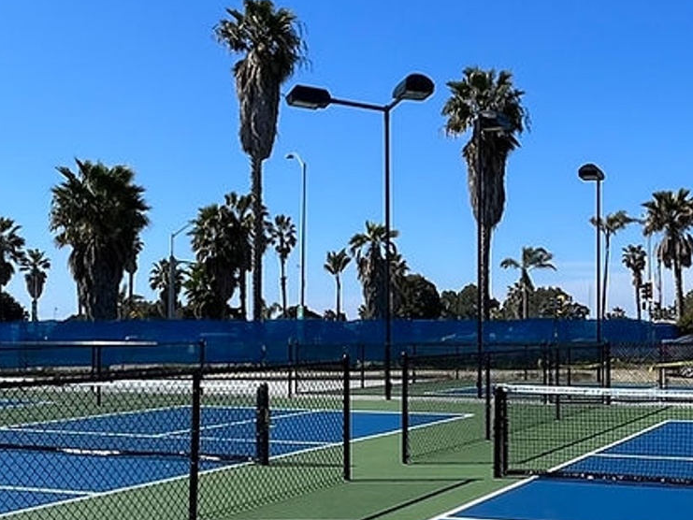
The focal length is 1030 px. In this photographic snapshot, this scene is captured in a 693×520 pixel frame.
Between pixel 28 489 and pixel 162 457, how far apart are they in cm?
176

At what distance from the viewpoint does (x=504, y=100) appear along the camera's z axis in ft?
132

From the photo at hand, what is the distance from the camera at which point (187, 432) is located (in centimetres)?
1661

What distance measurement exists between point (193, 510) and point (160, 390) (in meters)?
15.7

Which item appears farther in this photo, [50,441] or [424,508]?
[50,441]

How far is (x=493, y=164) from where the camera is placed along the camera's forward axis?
139ft

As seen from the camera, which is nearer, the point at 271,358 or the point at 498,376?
the point at 498,376

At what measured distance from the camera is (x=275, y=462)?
12.8 m

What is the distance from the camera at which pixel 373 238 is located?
232 ft

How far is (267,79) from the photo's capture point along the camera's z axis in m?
42.4

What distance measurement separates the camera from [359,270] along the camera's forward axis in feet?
240

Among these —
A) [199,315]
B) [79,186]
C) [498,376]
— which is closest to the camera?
[498,376]

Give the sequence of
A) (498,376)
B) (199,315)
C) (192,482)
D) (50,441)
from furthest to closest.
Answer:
(199,315)
(498,376)
(50,441)
(192,482)

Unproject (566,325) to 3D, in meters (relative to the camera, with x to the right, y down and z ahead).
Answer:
(8.66, 2.59, 40.36)

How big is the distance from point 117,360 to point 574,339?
57.2 ft

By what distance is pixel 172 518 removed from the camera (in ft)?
31.4

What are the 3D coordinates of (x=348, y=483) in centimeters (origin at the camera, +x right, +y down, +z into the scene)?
(2, 246, 1130)

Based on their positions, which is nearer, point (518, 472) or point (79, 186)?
point (518, 472)

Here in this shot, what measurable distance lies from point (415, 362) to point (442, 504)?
1716 centimetres

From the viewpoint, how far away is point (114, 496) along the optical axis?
35.2 ft

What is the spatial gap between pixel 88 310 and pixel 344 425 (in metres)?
36.9

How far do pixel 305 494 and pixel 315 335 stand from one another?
27.3 metres

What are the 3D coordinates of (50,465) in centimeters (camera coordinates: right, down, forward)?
(-373, 259, 1314)
